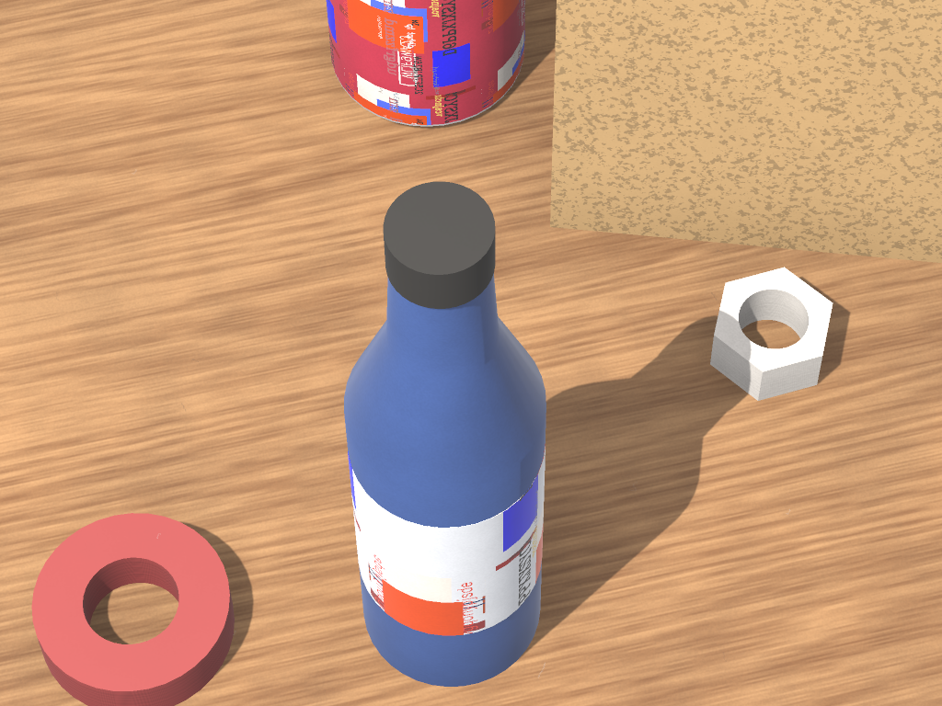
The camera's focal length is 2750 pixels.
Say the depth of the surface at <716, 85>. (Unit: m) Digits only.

0.927

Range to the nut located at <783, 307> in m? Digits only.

0.982

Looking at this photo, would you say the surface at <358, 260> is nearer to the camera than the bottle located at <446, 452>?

no

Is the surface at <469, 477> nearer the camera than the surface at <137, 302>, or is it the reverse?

surface at <469, 477>

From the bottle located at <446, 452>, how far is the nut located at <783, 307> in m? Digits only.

0.230

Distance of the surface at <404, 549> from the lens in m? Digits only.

0.837

